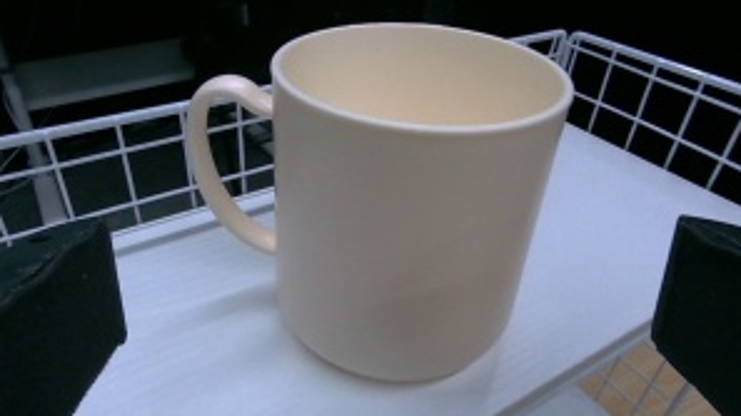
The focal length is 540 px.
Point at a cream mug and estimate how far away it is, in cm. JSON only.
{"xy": [417, 198], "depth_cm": 12.7}
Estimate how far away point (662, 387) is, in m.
0.426
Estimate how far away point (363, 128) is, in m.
0.121
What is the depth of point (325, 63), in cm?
17.6
